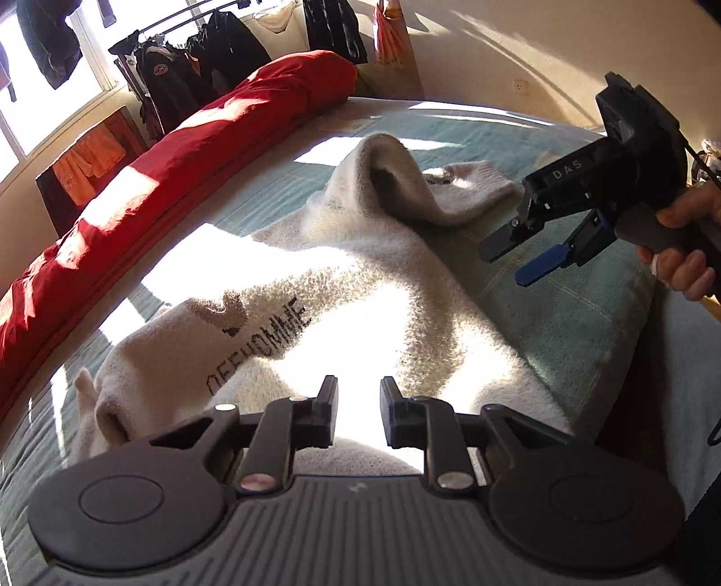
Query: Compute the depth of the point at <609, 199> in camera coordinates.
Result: approximately 0.173 m
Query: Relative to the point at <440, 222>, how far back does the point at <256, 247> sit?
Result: approximately 0.105 m
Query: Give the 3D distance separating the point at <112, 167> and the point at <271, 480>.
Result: approximately 1.858 m
